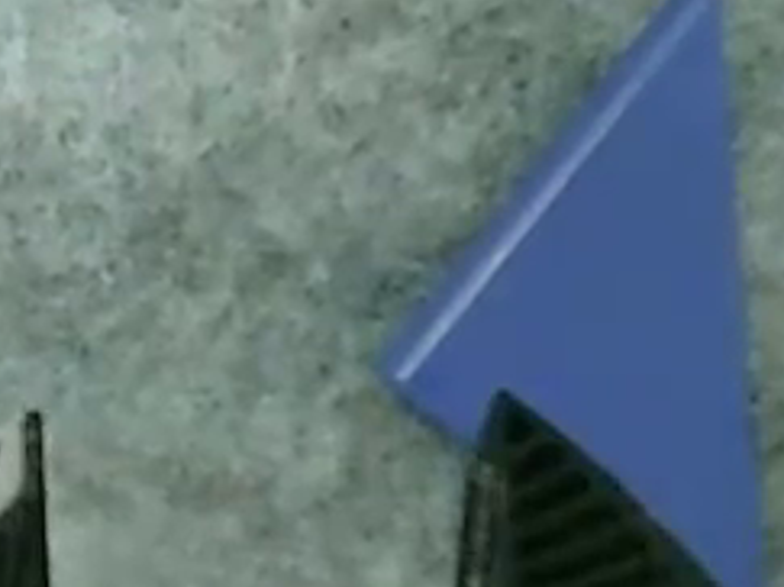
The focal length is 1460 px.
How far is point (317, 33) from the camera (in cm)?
14.1
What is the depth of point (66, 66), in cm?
13.9
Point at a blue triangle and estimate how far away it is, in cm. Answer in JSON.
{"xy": [588, 304], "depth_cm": 13.7}
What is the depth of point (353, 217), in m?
0.143
